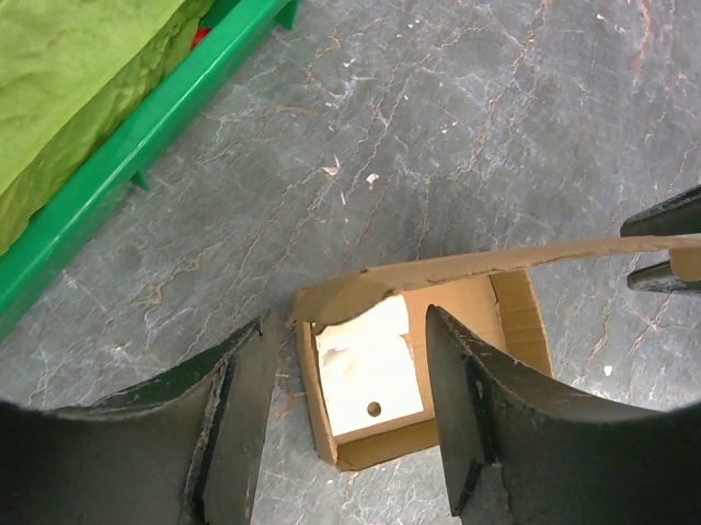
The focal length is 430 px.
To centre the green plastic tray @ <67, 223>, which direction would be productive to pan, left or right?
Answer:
Left.
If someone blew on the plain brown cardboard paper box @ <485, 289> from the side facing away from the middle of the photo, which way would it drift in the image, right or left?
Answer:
Left.
